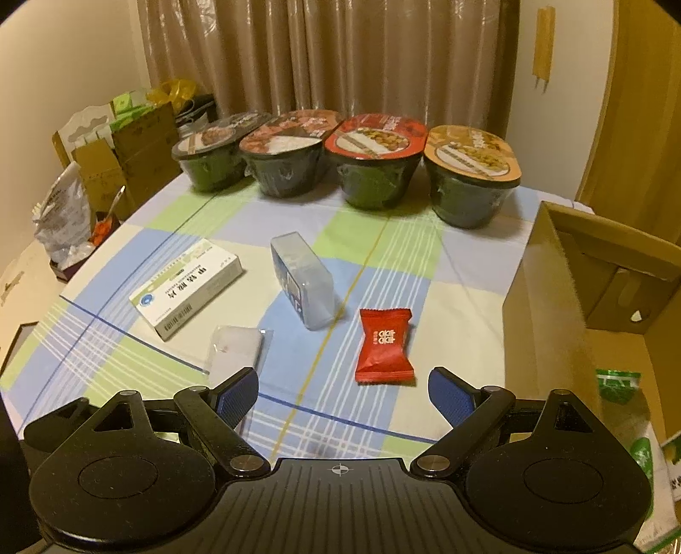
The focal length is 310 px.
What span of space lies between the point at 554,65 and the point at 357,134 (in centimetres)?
59.6

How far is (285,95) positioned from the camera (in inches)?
45.64

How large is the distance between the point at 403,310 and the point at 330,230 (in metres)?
0.166

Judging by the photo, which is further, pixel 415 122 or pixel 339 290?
pixel 415 122

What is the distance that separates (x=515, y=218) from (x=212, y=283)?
412 millimetres

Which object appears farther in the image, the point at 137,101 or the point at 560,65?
the point at 137,101

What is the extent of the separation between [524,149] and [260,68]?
1109 millimetres

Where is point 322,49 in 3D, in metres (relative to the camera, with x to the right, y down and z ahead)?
(-0.065, -0.999, 1.010)

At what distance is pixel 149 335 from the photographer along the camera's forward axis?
11.62 inches

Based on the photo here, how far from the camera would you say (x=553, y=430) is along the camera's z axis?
2.38 inches

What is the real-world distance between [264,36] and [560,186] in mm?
1271

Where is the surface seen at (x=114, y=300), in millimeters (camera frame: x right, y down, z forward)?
(-283, 5, 331)

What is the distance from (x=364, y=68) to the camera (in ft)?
3.464

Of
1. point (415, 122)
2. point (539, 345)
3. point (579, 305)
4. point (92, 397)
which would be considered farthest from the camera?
point (415, 122)

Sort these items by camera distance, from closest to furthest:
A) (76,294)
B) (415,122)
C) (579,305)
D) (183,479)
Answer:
1. (183,479)
2. (579,305)
3. (76,294)
4. (415,122)

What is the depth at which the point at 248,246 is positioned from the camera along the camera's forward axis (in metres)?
0.383

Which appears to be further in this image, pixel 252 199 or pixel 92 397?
pixel 252 199

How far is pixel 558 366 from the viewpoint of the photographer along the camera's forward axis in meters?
0.144

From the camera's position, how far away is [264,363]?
0.272 meters

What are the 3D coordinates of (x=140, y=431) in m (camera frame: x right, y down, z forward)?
(-0.047, 0.032, 0.060)

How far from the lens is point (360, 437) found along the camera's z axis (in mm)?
223

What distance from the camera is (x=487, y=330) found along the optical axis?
281 mm

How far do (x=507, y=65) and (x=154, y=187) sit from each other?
1439mm
